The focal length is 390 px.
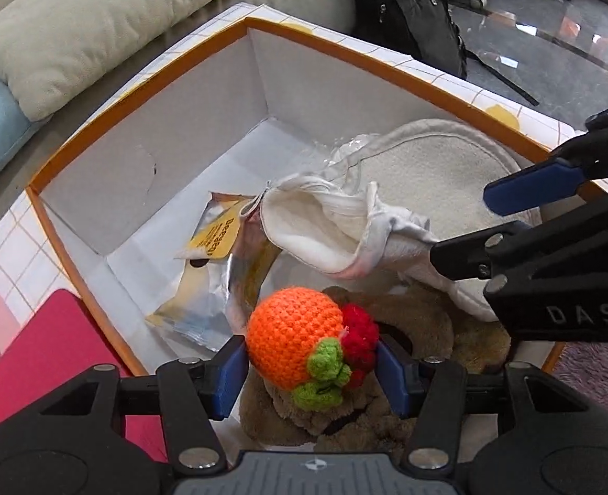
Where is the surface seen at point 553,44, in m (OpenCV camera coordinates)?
(0.875, -0.721, 1.036)

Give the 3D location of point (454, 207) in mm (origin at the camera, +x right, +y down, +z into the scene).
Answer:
(86, -23, 212)

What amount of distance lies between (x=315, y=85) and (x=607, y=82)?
128.1 cm

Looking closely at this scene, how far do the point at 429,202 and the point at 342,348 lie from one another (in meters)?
0.122

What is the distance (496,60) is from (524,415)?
1.222m

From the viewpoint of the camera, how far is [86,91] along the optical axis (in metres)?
0.444

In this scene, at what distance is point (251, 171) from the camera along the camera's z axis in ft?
1.106

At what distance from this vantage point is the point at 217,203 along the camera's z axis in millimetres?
295

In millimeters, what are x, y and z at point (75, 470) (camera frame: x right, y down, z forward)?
(-40, 38, 51)

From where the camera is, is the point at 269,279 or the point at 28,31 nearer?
the point at 269,279

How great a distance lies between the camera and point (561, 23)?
1109mm

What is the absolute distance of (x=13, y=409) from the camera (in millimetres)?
140

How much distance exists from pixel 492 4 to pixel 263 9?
1194mm

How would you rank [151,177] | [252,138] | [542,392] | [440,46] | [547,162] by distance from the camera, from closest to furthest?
[542,392]
[547,162]
[151,177]
[252,138]
[440,46]

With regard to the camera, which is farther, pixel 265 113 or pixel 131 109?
pixel 265 113

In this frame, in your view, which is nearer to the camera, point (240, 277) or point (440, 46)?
point (240, 277)

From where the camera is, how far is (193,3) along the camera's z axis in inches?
18.66

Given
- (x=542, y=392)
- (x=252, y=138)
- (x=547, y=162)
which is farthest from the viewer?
(x=252, y=138)

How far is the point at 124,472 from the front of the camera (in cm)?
5.3

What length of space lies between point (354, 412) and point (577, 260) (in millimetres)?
136

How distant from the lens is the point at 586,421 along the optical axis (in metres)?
0.058

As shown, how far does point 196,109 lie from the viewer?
293 mm

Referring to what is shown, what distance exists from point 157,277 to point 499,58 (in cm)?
116.9
